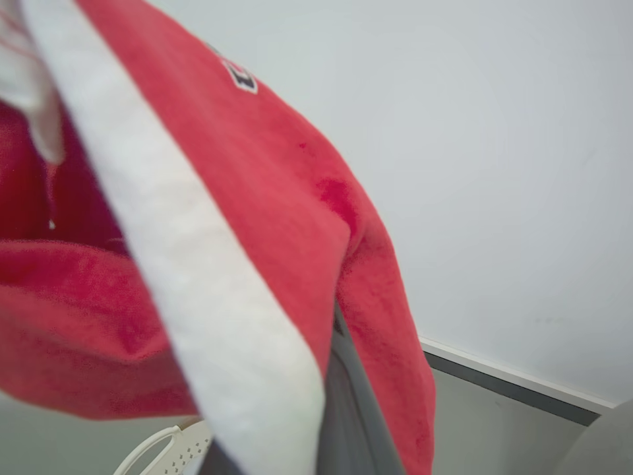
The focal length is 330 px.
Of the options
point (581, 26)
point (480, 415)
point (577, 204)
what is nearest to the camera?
point (581, 26)

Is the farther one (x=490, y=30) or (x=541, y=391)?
(x=541, y=391)

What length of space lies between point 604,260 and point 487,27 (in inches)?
14.74

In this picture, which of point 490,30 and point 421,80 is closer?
point 490,30

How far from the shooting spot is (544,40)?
0.42m

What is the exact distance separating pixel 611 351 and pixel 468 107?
467mm

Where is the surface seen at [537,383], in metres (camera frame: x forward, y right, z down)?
(0.594, 0.424, 0.280)

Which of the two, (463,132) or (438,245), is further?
(438,245)

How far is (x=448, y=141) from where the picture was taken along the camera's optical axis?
0.53 meters

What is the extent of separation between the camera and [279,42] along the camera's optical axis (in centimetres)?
61.0

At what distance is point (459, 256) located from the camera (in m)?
0.59

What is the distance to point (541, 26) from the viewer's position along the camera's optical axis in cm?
41.6

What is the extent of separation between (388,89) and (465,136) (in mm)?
146

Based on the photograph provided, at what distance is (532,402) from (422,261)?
1.165 feet

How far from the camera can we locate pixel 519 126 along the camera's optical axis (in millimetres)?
468

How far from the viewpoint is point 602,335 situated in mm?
512

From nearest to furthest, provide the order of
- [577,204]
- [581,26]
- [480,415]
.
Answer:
1. [581,26]
2. [577,204]
3. [480,415]

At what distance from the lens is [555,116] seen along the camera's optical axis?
1.451 ft

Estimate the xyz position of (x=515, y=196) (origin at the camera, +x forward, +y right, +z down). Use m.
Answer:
(0.504, 0.307, -0.062)

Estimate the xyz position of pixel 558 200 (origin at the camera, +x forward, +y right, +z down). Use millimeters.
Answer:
(477, 355, -55)

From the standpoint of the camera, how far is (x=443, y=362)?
2.251 ft

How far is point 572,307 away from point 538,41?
1.320 feet

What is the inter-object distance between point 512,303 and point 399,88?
0.42 m
